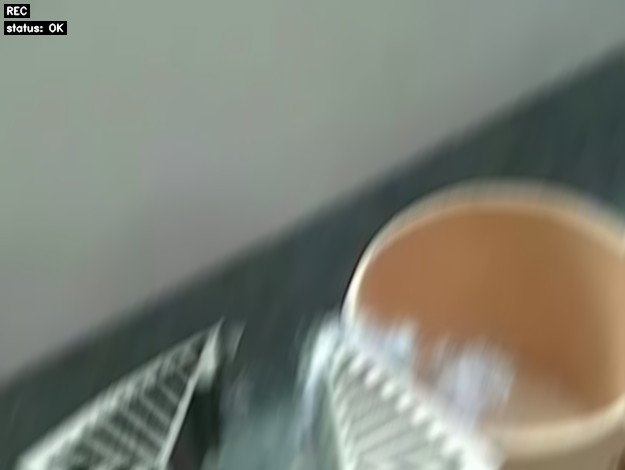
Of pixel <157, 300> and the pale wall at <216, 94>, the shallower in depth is the pale wall at <216, 94>.
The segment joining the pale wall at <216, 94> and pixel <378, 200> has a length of 13.5 centimetres.
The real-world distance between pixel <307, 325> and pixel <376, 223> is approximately 7.8 centimetres.
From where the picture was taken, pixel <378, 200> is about 45.6 centimetres away.
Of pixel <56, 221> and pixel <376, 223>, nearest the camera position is pixel <56, 221>.
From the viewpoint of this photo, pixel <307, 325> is 41.1 centimetres away.
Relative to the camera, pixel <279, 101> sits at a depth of 38.6 centimetres.
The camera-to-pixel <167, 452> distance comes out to 10.5 centimetres.
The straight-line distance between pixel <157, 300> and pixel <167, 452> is 35.1 centimetres.
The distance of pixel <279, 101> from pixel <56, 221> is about 13.0 centimetres.
